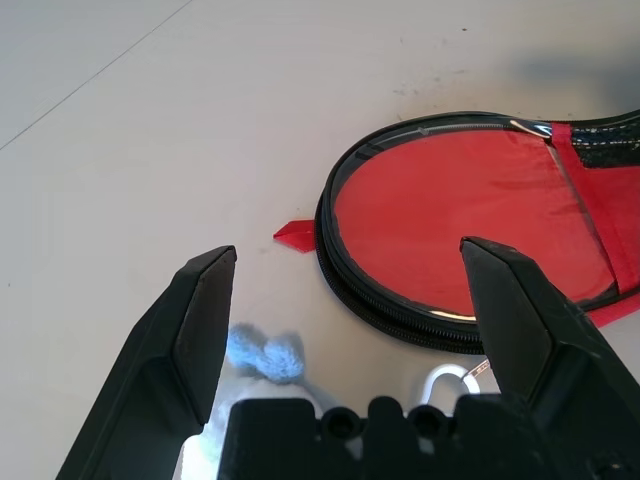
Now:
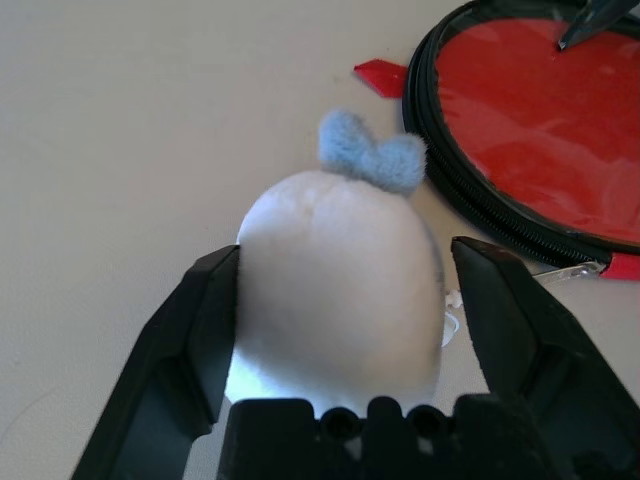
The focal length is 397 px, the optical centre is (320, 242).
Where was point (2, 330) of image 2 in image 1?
out of view
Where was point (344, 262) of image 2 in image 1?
hidden
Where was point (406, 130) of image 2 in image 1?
[324, 276]
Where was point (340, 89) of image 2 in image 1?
[266, 257]
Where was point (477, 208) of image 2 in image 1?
[397, 325]
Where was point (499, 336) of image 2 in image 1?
on the gripper
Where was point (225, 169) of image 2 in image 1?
hidden
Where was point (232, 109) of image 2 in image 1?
hidden
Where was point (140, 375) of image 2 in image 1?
on the gripper
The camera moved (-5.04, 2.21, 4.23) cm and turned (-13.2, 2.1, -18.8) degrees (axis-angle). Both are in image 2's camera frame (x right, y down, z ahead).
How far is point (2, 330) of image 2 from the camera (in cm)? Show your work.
Same point in image 1: out of view, so can't triangulate
Estimated depth ≈ 15.0 cm
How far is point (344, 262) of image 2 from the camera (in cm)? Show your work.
Same point in image 1: hidden, so can't triangulate
Estimated depth ≈ 11.1 cm
